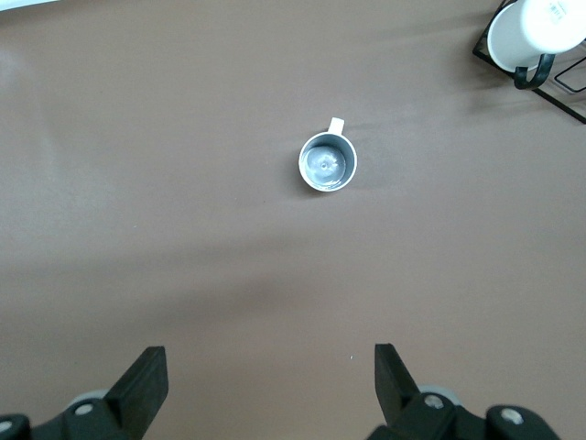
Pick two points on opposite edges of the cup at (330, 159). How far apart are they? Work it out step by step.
Real size ≈ 9.6 cm
Endpoints: (305, 181), (350, 142)
Size in the image = √((350 − 305)² + (181 − 142)²) = 60 px
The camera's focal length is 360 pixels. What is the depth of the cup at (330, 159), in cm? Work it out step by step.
Depth = focal length × real size ÷ size in the image = 360 × 9.6 ÷ 60 = 57.6 cm
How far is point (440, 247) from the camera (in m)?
0.602
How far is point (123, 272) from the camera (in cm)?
62.4
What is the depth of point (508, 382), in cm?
61.9
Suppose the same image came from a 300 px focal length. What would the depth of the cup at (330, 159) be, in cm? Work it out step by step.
Depth = focal length × real size ÷ size in the image = 300 × 9.6 ÷ 60 = 48.0 cm
